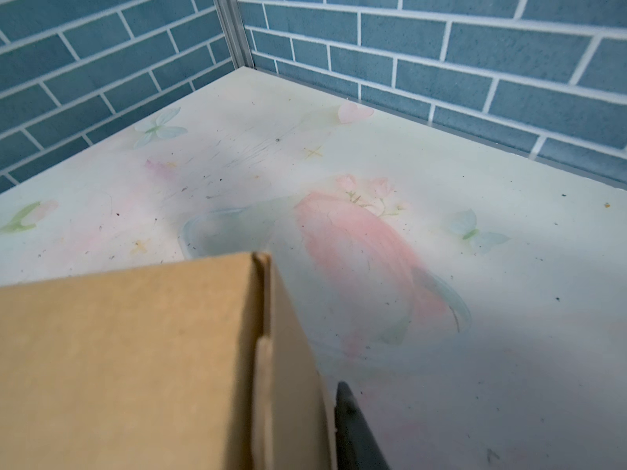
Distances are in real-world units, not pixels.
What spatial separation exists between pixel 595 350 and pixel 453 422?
0.101 m

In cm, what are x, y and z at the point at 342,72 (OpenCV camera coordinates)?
(4.5, -24.0, 43.1)

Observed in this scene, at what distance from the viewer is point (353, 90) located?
0.433 metres

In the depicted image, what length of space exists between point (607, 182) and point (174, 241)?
1.372ft

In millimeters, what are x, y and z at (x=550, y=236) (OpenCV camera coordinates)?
(192, 2, 221)

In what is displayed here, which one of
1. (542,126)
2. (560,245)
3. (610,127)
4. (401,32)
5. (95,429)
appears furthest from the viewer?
(401,32)

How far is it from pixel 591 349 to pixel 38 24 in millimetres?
694

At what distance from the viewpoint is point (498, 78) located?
0.290m

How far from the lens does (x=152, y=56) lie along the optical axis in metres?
0.485

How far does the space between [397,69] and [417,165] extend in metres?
0.152

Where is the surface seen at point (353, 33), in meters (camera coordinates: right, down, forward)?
(0.055, -0.262, 0.379)

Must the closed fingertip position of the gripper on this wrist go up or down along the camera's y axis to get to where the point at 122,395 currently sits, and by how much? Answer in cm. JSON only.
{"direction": "up", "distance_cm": 3.0}

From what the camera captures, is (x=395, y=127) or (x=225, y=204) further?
(x=395, y=127)

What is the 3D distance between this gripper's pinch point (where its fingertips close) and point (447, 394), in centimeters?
11.4

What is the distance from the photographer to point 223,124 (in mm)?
415

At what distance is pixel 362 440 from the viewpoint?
0.067 metres

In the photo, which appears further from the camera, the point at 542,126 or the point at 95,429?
the point at 542,126

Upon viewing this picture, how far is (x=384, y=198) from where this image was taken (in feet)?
0.889

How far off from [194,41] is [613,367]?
0.696 meters

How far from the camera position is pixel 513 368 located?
16.6 cm

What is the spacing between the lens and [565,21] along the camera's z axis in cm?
23.5

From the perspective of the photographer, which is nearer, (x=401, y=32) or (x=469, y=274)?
(x=469, y=274)

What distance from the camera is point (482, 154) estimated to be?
0.289 m

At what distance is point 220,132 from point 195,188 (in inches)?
4.79

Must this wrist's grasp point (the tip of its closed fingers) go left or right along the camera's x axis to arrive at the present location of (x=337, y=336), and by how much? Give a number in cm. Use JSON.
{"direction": "right", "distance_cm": 2.0}

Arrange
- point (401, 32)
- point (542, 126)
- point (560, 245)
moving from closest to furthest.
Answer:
point (560, 245) < point (542, 126) < point (401, 32)

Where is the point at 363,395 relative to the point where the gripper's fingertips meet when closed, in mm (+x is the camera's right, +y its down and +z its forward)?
(34, 41, 72)
